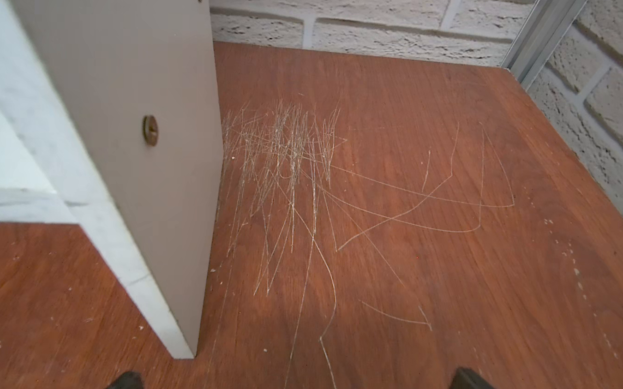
**In three-dimensional space, how far apart are the spot at x=116, y=314 and the spot at x=615, y=13 in centimetres?**
50.9

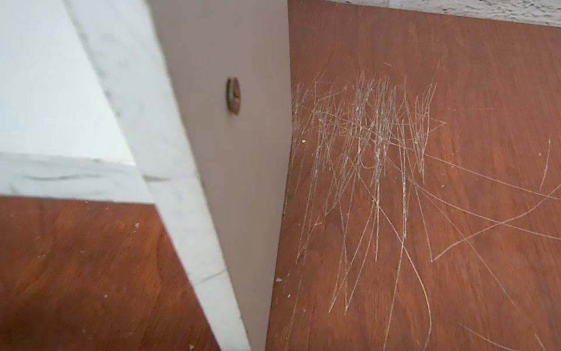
**In three-dimensional space, how far apart are the spot at x=317, y=6 and the spot at x=217, y=329 in centimetres?**
31.6

